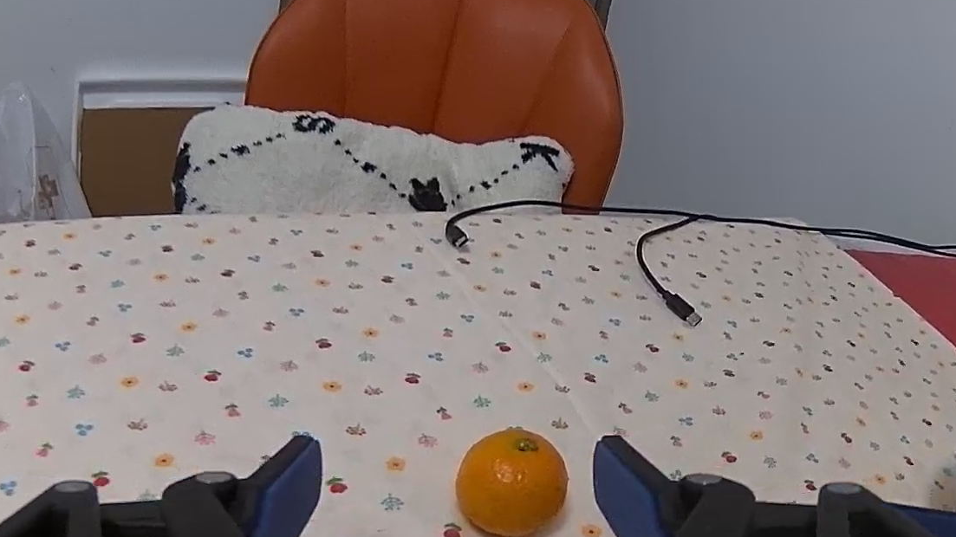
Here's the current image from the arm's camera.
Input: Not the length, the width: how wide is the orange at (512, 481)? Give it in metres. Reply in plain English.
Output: The width across the orange at (512, 481) works out to 0.04 m.
